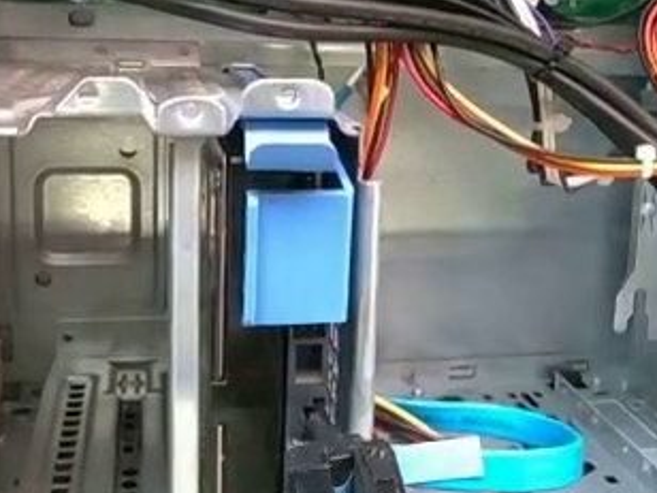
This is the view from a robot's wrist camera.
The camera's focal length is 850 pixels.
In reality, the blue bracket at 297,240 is 0.021 meters wide.
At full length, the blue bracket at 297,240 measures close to 0.040 meters.
